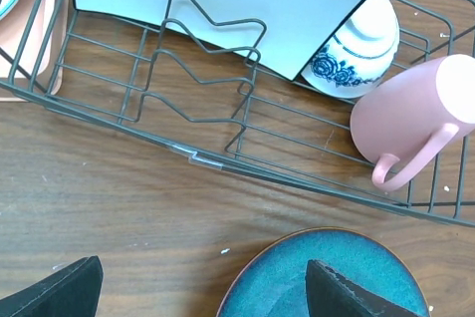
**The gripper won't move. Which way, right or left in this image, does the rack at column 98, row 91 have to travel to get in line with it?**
Right.

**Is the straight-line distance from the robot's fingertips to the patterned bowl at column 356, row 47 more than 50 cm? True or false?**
False.

